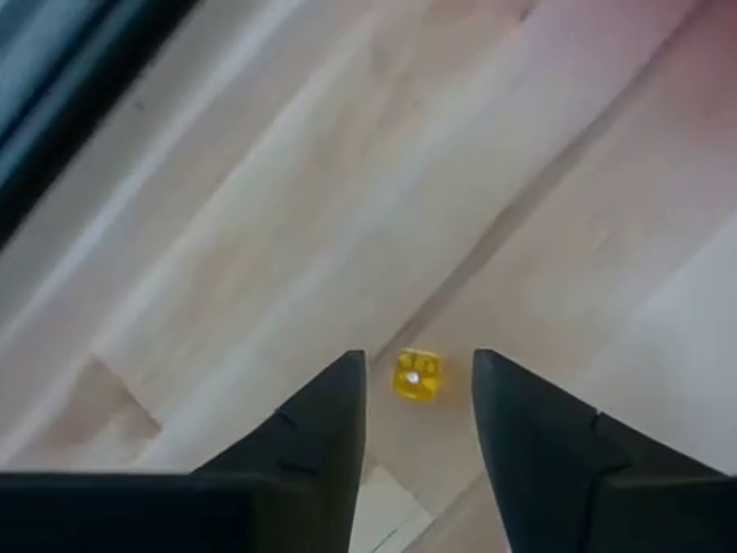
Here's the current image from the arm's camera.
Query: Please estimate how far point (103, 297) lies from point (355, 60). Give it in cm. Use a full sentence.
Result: Taking depth into account, point (103, 297) and point (355, 60) are 12.5 cm apart.
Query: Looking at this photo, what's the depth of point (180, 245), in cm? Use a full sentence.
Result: Looking through the camera, point (180, 245) is about 17.9 cm away.
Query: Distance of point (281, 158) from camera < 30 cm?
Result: Yes
